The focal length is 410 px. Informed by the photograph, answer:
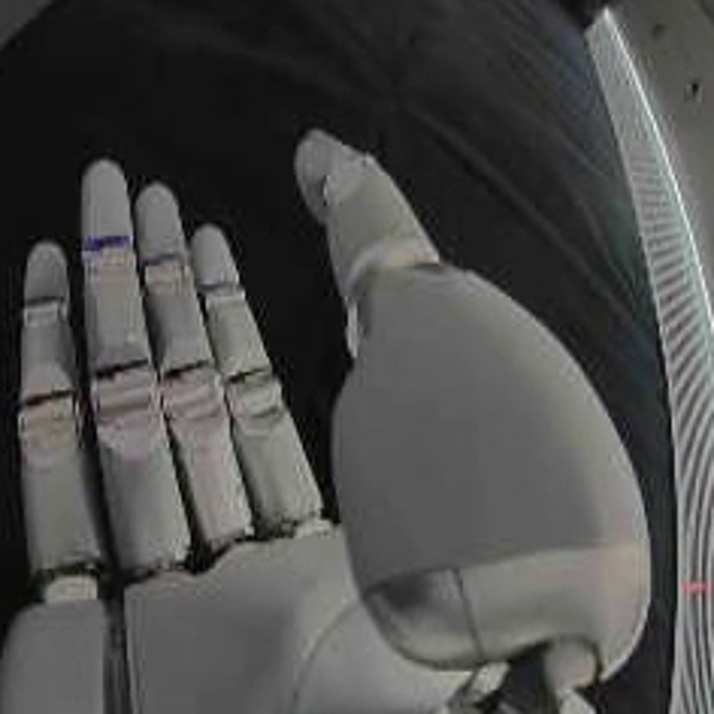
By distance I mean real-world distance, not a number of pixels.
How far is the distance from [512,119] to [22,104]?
4.481ft

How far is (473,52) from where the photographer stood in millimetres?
1229

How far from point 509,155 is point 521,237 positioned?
25.3 centimetres

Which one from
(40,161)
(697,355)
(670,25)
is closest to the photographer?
(40,161)

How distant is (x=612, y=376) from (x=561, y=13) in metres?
2.20

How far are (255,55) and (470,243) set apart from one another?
0.60 metres

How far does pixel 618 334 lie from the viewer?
1.20 metres

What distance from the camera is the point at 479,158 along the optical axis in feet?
3.44

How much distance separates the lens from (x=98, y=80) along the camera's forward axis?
0.56 m

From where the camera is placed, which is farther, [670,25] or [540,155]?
[670,25]

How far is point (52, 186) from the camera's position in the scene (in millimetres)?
493

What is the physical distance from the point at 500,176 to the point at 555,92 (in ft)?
2.78

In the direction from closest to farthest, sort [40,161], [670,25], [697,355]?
[40,161]
[697,355]
[670,25]

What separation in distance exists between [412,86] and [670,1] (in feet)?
6.66

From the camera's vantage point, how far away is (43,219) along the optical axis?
478 millimetres

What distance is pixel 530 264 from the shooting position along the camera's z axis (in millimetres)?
1034

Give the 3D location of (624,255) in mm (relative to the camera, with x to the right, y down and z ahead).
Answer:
(1077, -296, 1413)

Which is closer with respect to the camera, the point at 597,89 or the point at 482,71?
the point at 482,71

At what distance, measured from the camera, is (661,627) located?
2.882 ft

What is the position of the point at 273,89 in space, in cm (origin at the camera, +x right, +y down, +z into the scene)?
(-17.0, -44.3, 75.4)

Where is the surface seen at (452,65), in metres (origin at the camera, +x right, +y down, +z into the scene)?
(0.313, -0.732, 1.132)

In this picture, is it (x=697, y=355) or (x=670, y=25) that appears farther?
(x=670, y=25)

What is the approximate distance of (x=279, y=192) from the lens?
2.302 ft
